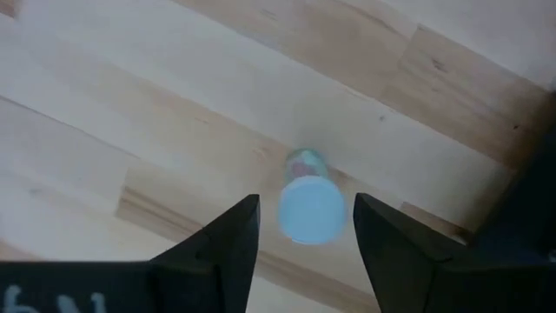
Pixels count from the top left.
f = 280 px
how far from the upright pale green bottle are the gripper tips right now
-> 6 millimeters
